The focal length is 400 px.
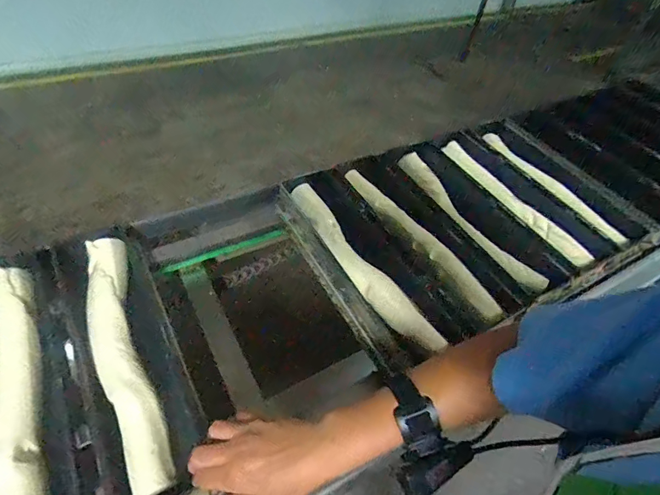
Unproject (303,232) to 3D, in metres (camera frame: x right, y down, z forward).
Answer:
(-0.041, -0.023, 0.637)

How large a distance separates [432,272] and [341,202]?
7.56 inches

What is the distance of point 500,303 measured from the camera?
0.576 meters

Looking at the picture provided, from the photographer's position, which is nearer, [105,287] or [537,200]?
[105,287]

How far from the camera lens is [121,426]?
0.429m

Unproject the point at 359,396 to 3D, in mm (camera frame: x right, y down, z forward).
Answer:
(38, 191, 510)

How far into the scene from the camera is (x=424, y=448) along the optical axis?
357mm

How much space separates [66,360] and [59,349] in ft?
0.058

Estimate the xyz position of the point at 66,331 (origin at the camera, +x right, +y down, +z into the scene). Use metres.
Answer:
(-0.313, 0.100, 0.474)

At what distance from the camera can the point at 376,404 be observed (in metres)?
0.363

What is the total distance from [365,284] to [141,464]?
0.347 metres

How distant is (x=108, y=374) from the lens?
456 millimetres

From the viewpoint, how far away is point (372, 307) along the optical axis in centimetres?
57.6

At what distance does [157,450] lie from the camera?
41.9 centimetres

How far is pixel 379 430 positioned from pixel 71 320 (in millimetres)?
386

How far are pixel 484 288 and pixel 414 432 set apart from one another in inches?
11.97

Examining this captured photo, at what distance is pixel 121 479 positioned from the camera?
398mm

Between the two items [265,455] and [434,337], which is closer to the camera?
[265,455]

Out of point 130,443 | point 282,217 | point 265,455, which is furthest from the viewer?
point 282,217

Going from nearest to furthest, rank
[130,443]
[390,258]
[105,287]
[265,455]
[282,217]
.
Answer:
1. [265,455]
2. [130,443]
3. [105,287]
4. [390,258]
5. [282,217]

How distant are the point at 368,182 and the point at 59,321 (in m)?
0.512

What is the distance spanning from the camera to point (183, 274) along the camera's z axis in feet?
2.136

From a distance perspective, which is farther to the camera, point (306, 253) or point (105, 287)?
point (306, 253)
